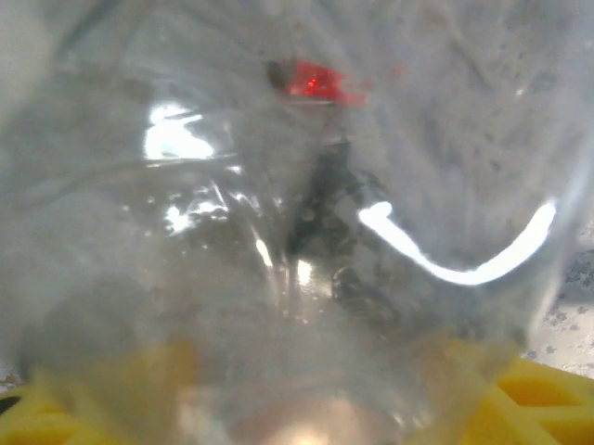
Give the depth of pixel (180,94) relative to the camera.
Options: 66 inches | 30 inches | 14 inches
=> 14 inches
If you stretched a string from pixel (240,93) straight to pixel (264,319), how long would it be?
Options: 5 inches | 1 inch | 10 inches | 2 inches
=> 10 inches
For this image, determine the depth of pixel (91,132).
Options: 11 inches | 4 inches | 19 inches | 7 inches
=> 11 inches
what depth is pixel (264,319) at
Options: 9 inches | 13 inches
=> 13 inches
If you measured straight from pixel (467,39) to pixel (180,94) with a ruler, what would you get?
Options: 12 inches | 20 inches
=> 20 inches
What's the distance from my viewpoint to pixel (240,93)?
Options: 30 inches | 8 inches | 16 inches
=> 16 inches
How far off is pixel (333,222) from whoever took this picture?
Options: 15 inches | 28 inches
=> 15 inches
